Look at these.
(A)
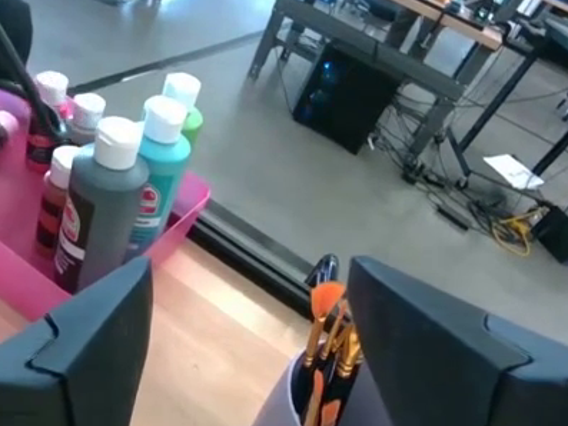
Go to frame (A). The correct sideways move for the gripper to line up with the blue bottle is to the left.
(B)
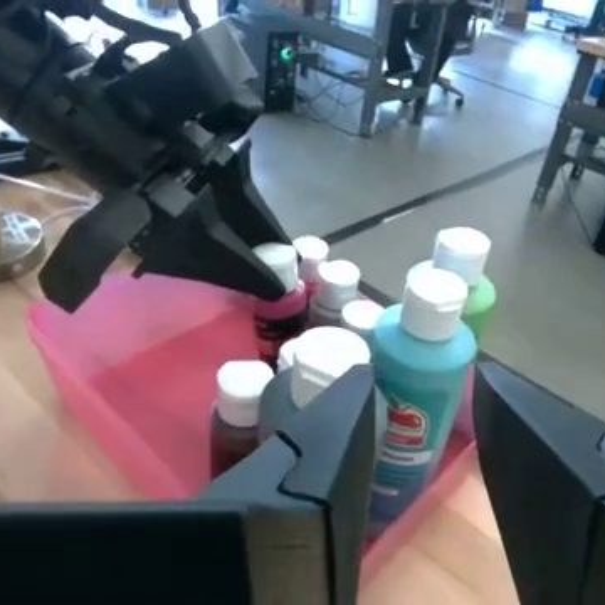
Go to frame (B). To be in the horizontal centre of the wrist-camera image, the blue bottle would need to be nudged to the left.
